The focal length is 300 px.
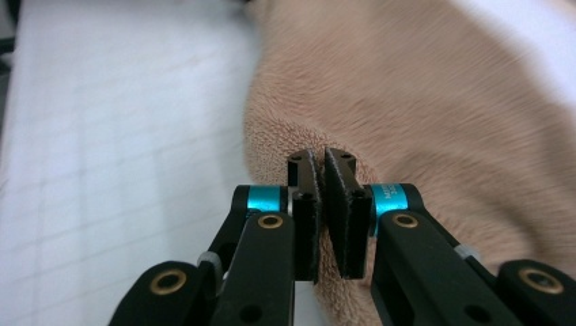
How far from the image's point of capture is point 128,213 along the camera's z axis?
177 millimetres

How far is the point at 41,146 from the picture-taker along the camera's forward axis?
0.661 feet

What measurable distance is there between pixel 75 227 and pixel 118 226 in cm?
2.5

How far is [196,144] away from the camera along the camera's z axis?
0.672ft

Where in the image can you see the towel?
(423, 122)

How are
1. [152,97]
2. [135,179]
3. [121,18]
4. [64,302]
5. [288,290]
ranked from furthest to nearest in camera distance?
[121,18]
[152,97]
[135,179]
[64,302]
[288,290]

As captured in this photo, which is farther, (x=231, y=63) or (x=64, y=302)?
(x=231, y=63)

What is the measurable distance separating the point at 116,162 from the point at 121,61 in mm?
103

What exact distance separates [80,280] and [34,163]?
0.092m

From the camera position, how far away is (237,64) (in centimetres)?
24.8

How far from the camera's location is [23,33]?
0.265 meters

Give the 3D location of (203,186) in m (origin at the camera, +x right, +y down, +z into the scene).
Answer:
(-0.054, 0.015, 0.188)

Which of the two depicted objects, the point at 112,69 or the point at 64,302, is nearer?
the point at 64,302

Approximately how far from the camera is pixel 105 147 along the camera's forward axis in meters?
0.202

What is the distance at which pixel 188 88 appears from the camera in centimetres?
23.3

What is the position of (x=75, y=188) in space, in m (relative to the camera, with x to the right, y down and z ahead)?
(-0.134, 0.016, 0.185)

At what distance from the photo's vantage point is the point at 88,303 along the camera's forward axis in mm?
151

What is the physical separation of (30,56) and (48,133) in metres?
0.095
